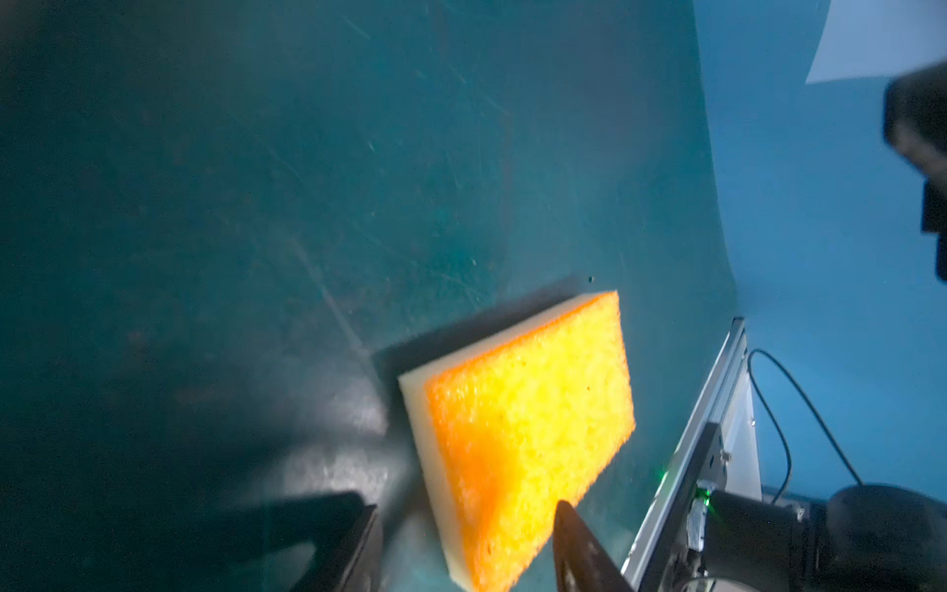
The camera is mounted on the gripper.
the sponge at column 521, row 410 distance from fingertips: 37 mm
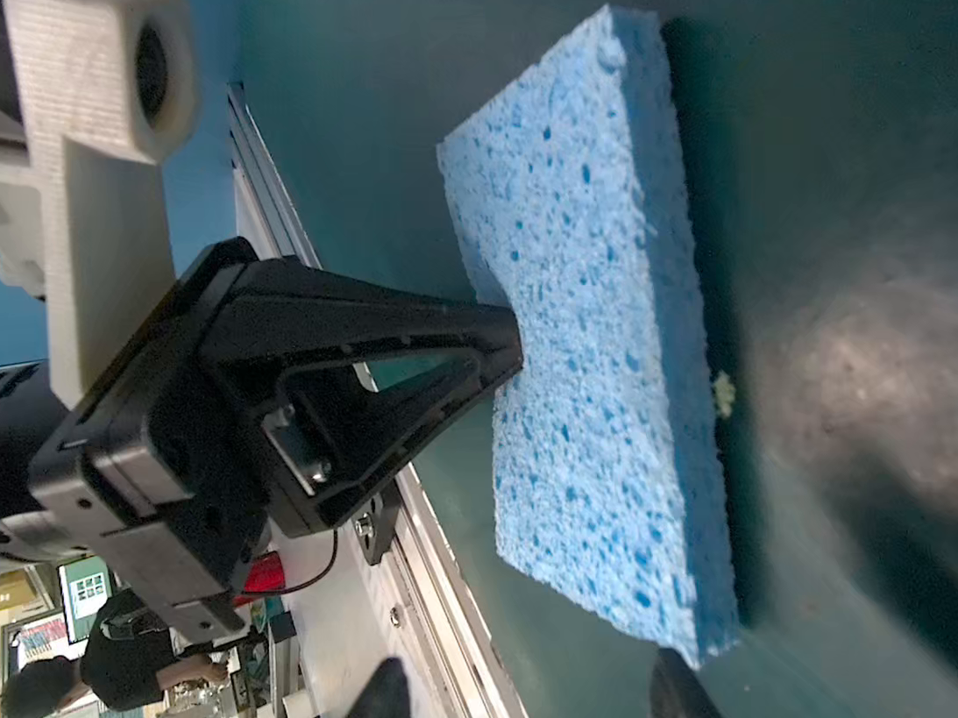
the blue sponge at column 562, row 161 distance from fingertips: 94 mm
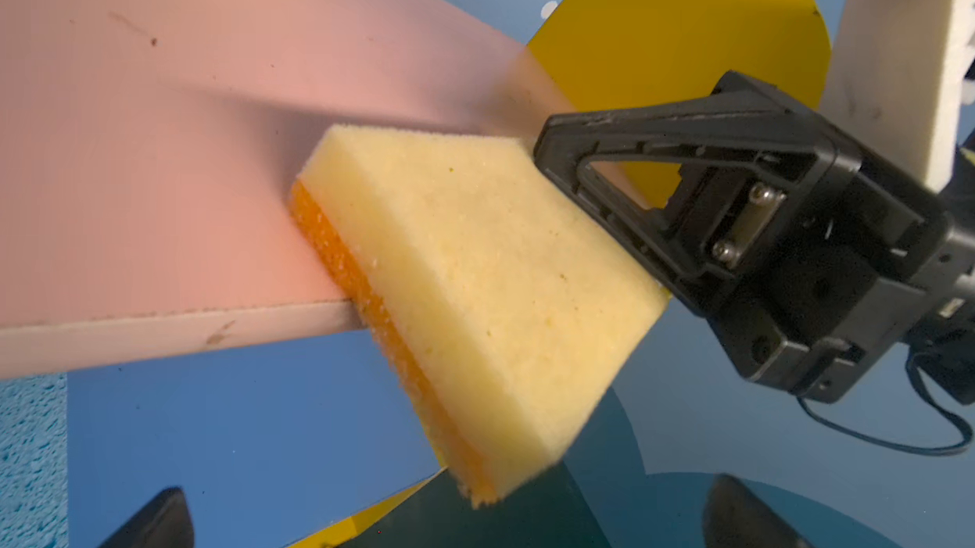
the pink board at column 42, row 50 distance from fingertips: 106 mm
